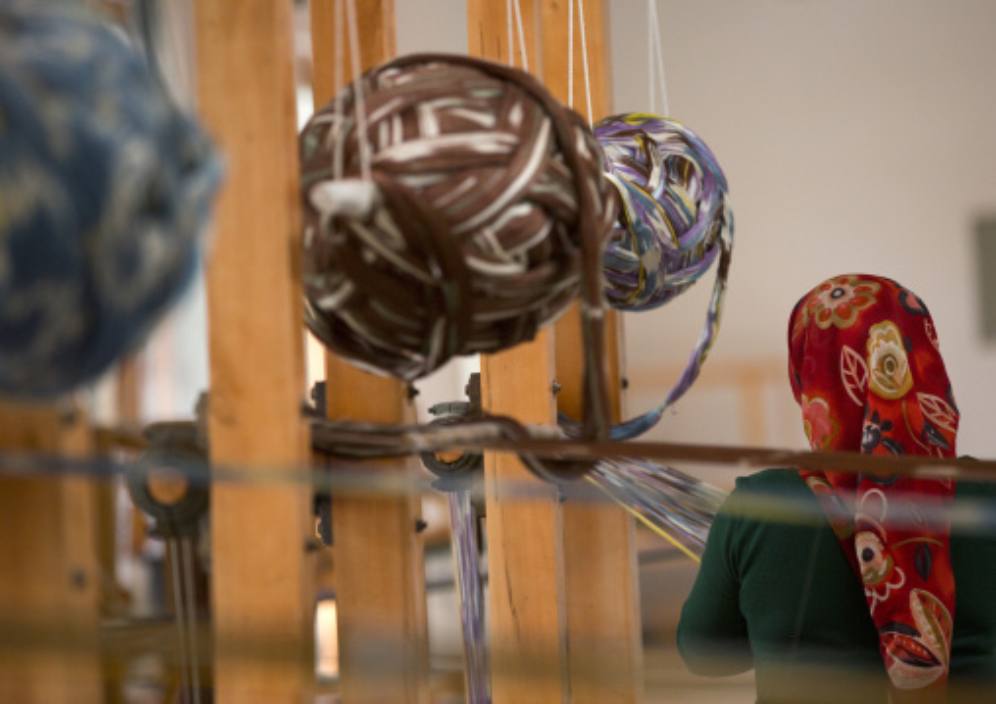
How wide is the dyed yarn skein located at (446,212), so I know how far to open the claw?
0.24 m, roughly.
